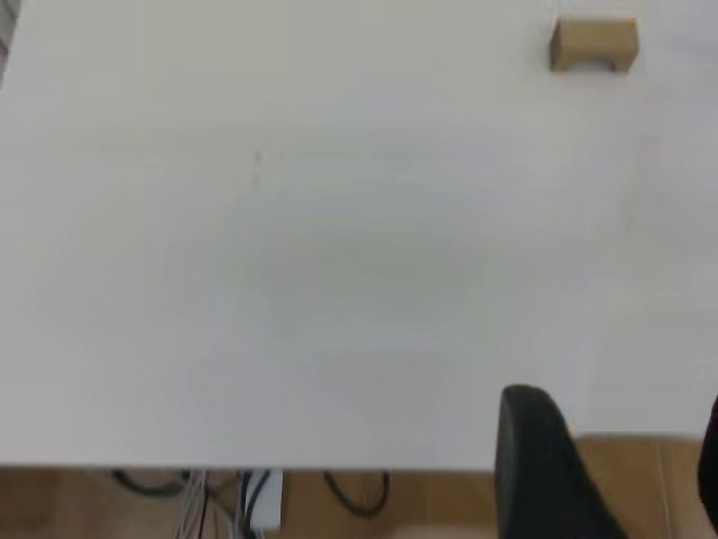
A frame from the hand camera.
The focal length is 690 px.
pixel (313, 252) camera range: 19.8 in
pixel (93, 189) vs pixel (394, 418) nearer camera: Pixel (394, 418)
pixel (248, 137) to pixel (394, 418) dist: 9.7 in
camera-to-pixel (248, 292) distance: 19.4 in
